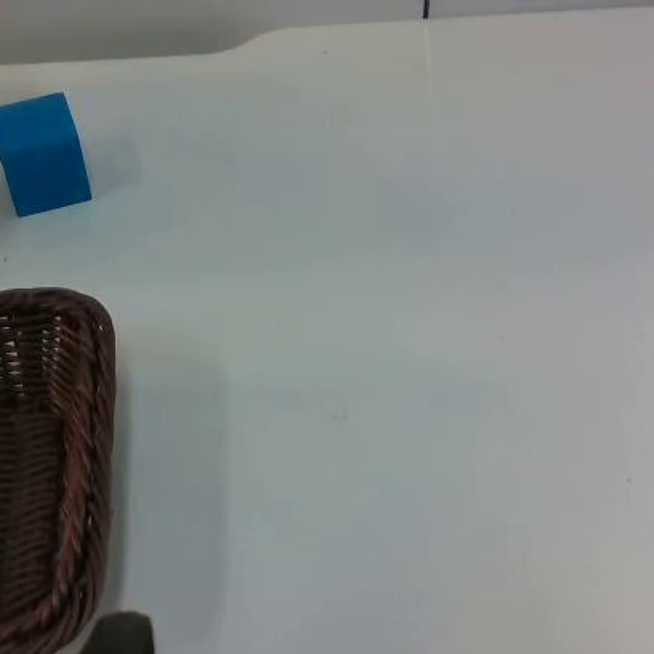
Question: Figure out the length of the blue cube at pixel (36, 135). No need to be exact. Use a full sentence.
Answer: The longest side of the blue cube at pixel (36, 135) is approximately 7 cm.

